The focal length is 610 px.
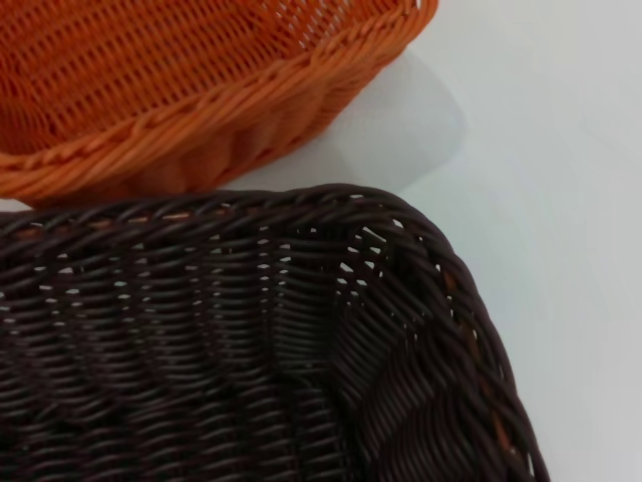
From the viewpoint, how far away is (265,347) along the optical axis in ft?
0.854

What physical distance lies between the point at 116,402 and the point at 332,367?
9.1 cm

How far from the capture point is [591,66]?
0.386m

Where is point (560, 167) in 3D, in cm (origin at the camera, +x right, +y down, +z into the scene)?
(13.2, -4.3, 34.8)

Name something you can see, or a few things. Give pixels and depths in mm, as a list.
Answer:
- brown basket [252, 351]: 260 mm

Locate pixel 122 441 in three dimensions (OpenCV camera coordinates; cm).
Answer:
(-8.6, 8.3, 25.6)

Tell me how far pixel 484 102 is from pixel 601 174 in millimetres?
78

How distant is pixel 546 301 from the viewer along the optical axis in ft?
1.014

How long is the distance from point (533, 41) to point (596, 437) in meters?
0.245

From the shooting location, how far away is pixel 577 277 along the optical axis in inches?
12.45

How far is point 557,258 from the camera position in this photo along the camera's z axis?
1.052ft

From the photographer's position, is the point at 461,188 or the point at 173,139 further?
the point at 461,188

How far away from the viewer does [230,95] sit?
217mm

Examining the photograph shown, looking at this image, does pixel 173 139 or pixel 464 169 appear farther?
pixel 464 169

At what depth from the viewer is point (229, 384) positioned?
26.6 cm

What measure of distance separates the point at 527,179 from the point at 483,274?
0.221 ft

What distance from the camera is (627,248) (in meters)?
0.326
